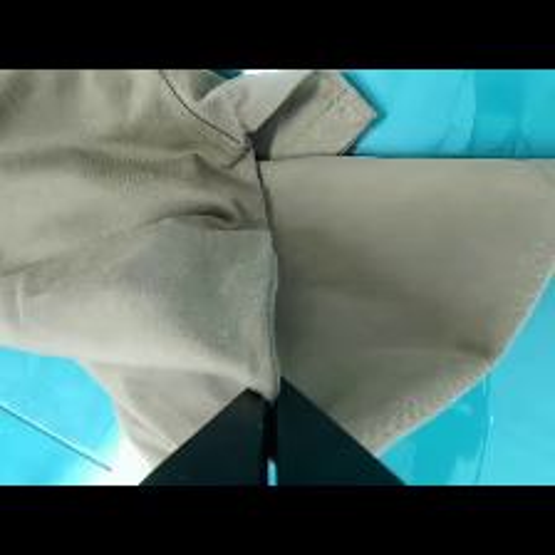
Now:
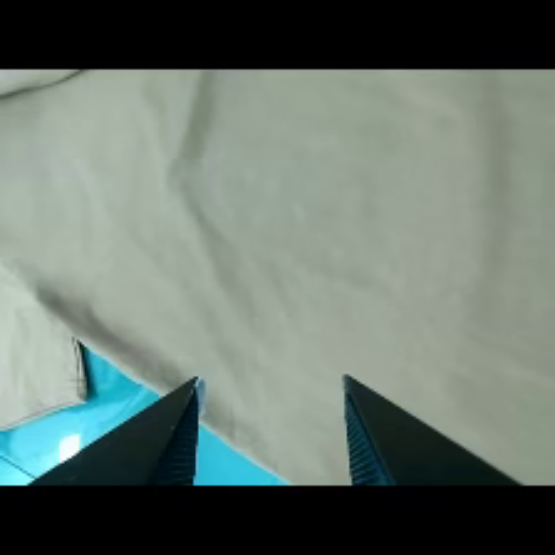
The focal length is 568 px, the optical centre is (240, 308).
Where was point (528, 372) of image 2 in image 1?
out of view
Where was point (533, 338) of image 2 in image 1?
out of view
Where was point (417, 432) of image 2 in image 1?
on the gripper
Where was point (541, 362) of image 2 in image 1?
out of view
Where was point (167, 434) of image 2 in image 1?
on the gripper
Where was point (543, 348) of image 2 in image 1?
out of view
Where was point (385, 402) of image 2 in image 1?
on the gripper
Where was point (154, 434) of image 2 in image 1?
on the gripper
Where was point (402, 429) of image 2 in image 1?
on the gripper
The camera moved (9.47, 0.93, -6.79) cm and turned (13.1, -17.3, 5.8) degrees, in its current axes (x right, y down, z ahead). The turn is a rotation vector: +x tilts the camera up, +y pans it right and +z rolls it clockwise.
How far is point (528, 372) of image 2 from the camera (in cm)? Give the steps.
Same point in image 1: out of view, so can't triangulate
Estimated depth ~ 28.4 cm
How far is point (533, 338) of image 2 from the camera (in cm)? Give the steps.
Same point in image 1: out of view, so can't triangulate
Estimated depth ~ 28.0 cm
